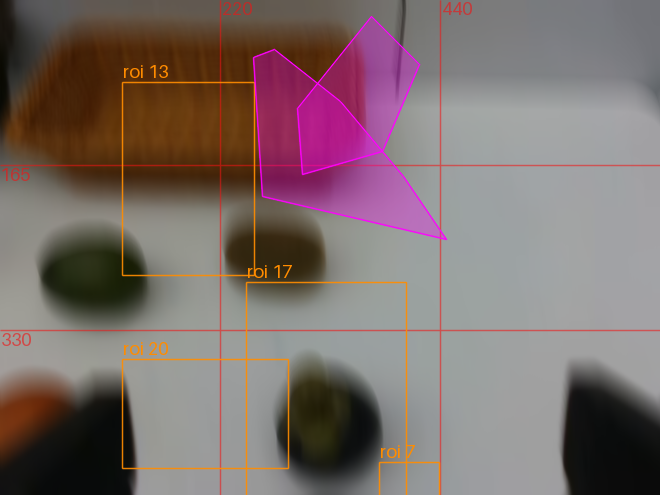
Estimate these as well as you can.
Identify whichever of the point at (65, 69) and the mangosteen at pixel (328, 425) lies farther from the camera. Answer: The point at (65, 69)
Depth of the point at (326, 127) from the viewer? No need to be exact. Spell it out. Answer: Twenty-four inches
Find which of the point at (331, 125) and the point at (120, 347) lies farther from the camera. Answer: The point at (331, 125)
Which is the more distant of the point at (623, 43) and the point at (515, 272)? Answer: The point at (623, 43)
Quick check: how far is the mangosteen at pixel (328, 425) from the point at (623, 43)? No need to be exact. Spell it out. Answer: Nineteen inches
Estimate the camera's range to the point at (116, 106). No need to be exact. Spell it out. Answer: Twenty-five inches
